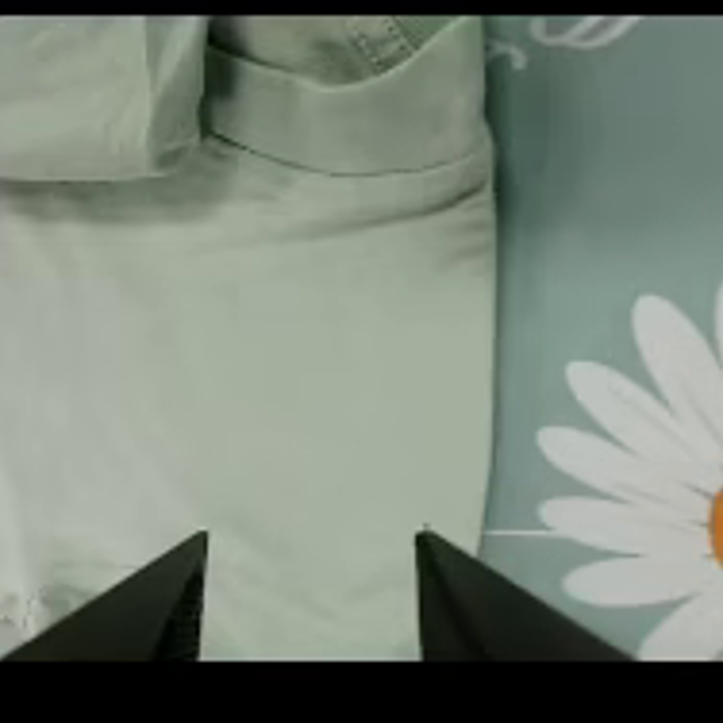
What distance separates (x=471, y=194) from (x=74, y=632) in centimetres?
13.4

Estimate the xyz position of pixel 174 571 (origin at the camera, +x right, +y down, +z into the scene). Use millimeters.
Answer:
(-36, 40, 166)

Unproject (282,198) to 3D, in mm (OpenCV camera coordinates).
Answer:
(-22, -45, 241)

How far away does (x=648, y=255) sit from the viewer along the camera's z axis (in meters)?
0.198

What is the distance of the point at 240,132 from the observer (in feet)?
0.791

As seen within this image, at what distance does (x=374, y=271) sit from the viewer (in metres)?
0.237

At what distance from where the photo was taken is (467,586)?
16.4 centimetres

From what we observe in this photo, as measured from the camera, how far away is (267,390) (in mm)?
267

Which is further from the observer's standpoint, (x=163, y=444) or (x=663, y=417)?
(x=163, y=444)

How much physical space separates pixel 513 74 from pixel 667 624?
138 mm

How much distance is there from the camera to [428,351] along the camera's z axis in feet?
0.780

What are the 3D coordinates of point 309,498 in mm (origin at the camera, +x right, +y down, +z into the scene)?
(-16, 43, 276)

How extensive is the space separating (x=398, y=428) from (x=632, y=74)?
0.110 metres

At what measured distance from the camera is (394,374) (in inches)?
9.69

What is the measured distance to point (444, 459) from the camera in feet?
0.798

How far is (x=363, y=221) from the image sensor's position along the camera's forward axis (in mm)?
232

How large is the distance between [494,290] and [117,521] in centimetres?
18.6

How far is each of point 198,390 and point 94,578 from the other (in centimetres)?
12.5

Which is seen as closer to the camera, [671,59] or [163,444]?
[671,59]

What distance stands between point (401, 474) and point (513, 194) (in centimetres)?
8.8
